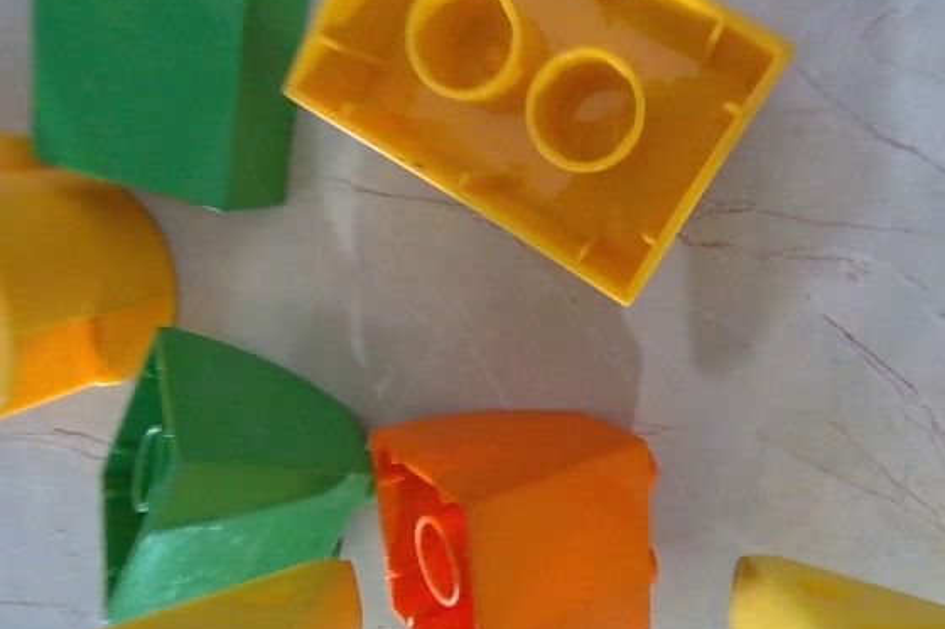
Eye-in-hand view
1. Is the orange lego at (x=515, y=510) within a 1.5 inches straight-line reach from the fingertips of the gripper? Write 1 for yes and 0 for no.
1
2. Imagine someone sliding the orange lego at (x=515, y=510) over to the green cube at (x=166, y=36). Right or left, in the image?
left
